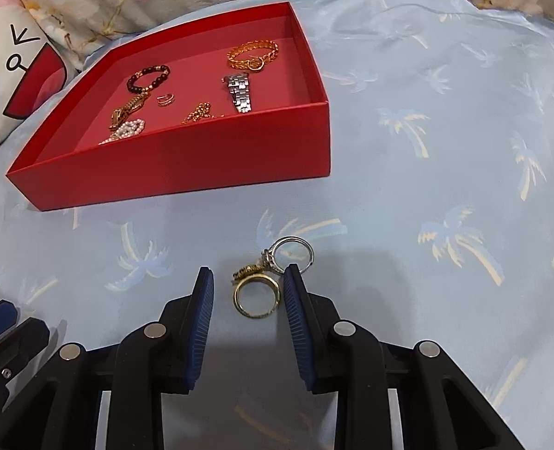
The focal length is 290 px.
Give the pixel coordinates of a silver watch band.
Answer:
[240, 94]

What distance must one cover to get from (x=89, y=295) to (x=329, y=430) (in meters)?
0.142

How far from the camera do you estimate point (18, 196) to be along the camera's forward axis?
208 millimetres

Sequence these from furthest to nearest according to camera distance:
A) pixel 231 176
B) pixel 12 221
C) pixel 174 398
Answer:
pixel 12 221 → pixel 231 176 → pixel 174 398

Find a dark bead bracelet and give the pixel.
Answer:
[148, 76]

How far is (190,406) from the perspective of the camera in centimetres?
10.0

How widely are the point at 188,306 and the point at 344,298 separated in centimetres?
6.7

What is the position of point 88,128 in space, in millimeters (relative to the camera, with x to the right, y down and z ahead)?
(-203, -103, 249)

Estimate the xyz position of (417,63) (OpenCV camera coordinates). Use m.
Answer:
(0.140, -0.151, 0.220)

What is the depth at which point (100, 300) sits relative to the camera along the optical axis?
0.439 feet

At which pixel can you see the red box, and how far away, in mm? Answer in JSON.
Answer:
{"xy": [200, 168], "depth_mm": 153}

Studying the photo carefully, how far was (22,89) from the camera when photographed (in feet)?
1.060

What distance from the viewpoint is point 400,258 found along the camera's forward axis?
128 mm

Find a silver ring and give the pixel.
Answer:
[294, 251]

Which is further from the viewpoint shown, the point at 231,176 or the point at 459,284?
the point at 231,176

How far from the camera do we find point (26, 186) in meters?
0.158

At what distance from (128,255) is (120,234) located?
0.065 feet

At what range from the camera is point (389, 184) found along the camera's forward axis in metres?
0.153

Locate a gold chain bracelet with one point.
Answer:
(252, 51)

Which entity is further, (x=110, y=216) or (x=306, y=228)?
(x=110, y=216)

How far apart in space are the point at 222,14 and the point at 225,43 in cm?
4.0

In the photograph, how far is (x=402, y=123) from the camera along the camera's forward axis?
7.13 inches

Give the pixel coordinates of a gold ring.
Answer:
[256, 298]
